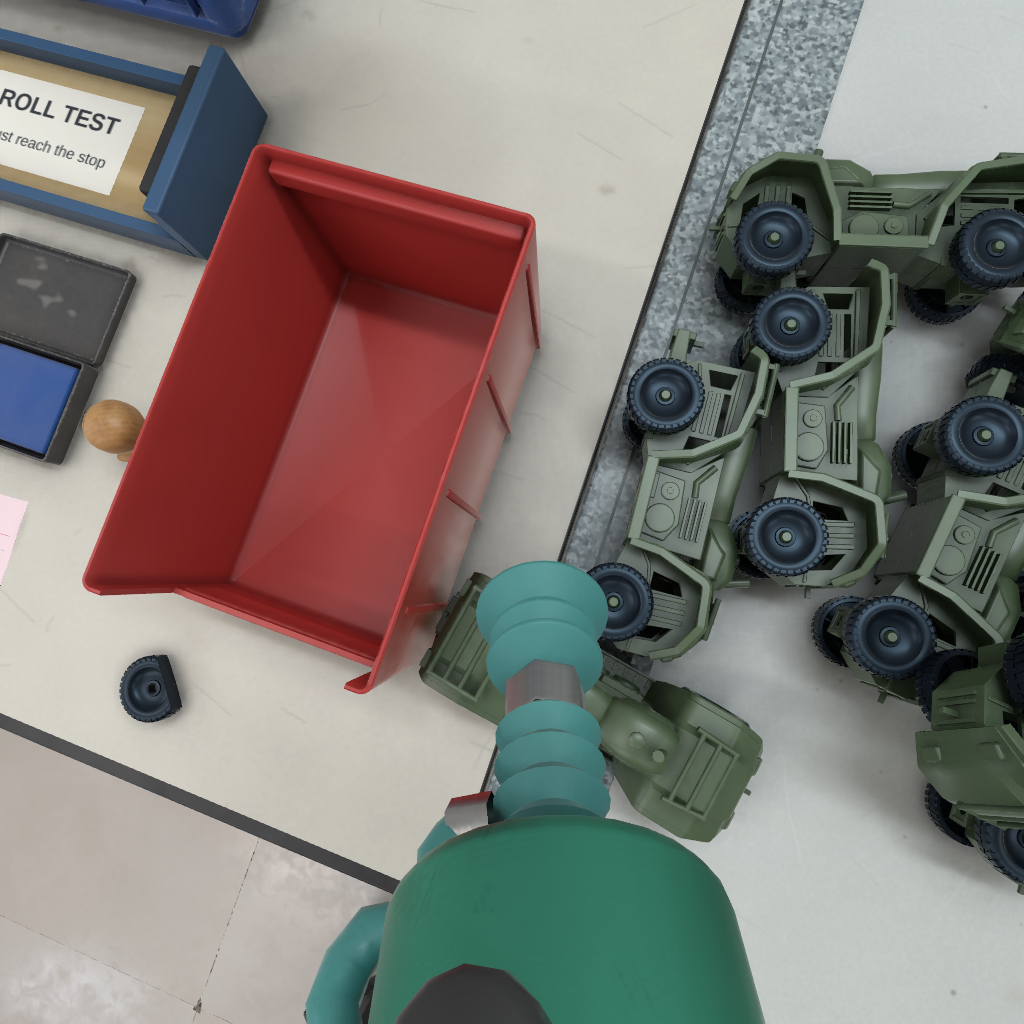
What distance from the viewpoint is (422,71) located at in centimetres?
46.1

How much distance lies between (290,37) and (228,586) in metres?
0.399

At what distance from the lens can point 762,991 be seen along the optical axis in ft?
1.211

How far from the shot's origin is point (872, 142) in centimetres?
42.2

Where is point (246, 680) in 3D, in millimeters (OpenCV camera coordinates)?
(-171, 109, 420)

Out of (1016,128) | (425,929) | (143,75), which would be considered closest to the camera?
(425,929)

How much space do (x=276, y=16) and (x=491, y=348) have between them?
1.233 ft

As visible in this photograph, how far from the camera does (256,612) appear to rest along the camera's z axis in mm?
359

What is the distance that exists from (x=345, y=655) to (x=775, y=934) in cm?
29.2

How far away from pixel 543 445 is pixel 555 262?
125 millimetres

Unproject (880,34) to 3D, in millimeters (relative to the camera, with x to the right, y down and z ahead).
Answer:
(244, -316, 431)

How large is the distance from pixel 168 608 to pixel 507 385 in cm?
27.0

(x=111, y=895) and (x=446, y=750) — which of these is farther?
(x=111, y=895)

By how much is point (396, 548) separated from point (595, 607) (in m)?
0.311

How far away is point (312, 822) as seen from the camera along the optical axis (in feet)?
1.328

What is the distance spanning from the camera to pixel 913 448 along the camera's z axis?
373 millimetres

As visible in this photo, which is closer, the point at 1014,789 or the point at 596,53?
the point at 1014,789

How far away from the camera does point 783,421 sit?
0.352 meters

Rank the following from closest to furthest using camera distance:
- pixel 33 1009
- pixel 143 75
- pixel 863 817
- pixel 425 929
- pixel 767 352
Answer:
pixel 425 929
pixel 767 352
pixel 863 817
pixel 143 75
pixel 33 1009

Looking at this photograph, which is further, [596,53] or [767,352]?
[596,53]

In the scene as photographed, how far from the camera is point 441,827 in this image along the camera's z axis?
0.088 m

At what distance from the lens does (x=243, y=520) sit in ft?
1.373

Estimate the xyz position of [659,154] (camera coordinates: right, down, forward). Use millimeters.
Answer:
(99, -240, 436)
